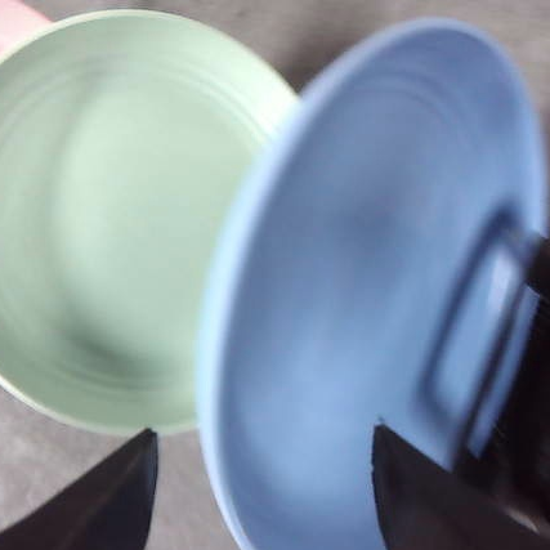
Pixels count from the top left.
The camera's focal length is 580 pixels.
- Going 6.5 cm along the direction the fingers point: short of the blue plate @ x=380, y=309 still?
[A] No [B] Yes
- [B] Yes
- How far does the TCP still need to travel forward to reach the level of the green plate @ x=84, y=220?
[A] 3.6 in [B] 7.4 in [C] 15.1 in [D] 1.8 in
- [B] 7.4 in
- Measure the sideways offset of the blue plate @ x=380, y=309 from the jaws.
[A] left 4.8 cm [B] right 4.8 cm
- [B] right 4.8 cm
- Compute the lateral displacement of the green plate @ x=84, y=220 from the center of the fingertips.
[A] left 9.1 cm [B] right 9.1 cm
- [A] left 9.1 cm
